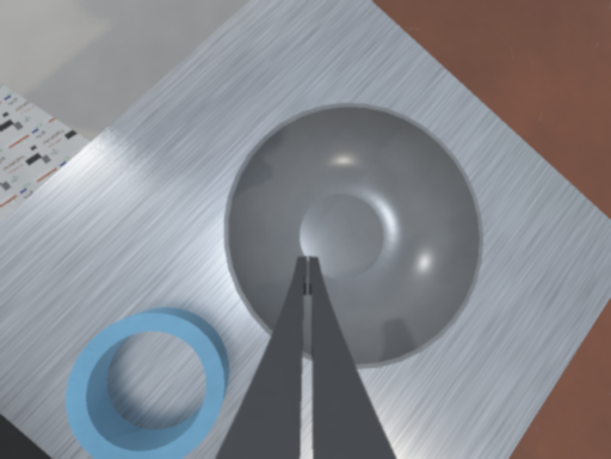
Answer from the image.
How far does the bowl at x=359, y=226 sit from the spot at x=545, y=164? Give it in m. Answer: 0.196 m.
Depth comparison between the spot at x=487, y=59 and the bowl at x=359, y=226: which is farther? Answer: The spot at x=487, y=59.
Looking at this photo, what's the depth of the spot at x=439, y=84? Give it in m. Answer: 0.269 m.
How far does the camera sit from the spot at x=545, y=164? Give it in m. Answer: 0.273 m.
What's the z-distance of the spot at x=170, y=366 from the camera? Give it in m. Answer: 0.216 m.
Please report the distance between the lens and the spot at x=30, y=109. Give it in m. Answer: 1.087 m.
Compute the depth of the spot at x=37, y=207 in camera coordinates. Give it in m. Answer: 0.218 m.
